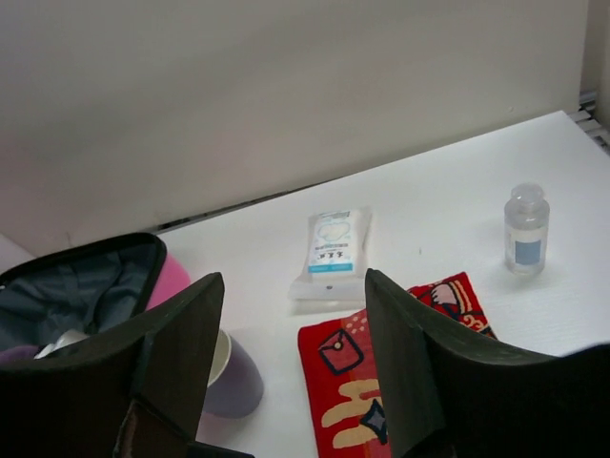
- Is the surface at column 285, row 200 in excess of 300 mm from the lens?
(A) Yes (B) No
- A
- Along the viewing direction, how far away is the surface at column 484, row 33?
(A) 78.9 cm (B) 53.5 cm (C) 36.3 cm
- B
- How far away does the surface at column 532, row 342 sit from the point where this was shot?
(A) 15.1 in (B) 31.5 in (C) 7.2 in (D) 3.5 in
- A
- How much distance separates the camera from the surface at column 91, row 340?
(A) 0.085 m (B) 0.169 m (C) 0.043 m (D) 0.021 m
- A
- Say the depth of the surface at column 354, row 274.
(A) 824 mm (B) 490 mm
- B
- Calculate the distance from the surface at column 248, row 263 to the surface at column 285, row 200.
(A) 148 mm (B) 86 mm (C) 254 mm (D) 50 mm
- A
